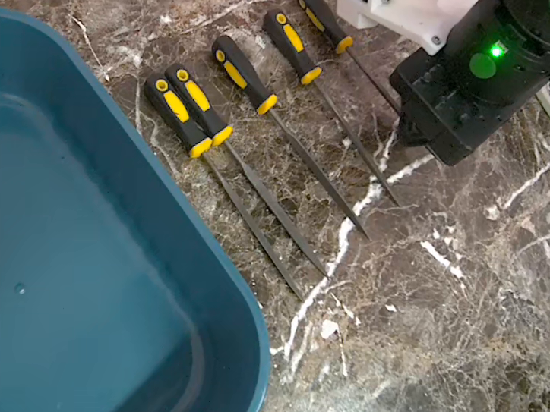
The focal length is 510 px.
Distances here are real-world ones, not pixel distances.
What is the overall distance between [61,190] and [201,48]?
15.3 centimetres

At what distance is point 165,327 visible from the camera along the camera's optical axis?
0.299 metres

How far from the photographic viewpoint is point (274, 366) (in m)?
0.326

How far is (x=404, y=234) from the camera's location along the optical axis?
405 millimetres

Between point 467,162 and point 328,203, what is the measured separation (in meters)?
0.148

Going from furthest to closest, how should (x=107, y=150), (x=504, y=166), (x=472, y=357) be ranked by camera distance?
(x=504, y=166), (x=472, y=357), (x=107, y=150)

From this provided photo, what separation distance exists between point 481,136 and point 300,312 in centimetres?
15.2

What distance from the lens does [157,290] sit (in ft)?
0.993

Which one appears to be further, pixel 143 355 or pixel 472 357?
pixel 472 357

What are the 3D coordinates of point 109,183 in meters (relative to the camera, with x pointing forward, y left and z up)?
(0.300, 0.103, 0.013)

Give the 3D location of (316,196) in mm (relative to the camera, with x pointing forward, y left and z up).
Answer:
(382, -27, 7)

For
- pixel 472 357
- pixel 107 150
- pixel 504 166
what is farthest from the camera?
pixel 504 166

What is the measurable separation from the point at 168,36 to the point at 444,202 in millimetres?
250

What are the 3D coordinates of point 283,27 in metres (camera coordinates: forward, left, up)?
(0.400, -0.004, 0.132)

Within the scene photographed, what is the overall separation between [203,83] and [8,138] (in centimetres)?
14.3

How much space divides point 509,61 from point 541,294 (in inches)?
8.75

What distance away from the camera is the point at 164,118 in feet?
1.127

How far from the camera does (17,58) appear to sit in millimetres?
270

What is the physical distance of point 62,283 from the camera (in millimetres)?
281

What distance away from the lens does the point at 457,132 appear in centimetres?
32.5

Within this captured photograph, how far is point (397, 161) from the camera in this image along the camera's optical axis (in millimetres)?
427

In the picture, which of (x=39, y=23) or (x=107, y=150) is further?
(x=107, y=150)

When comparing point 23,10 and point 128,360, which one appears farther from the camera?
point 23,10
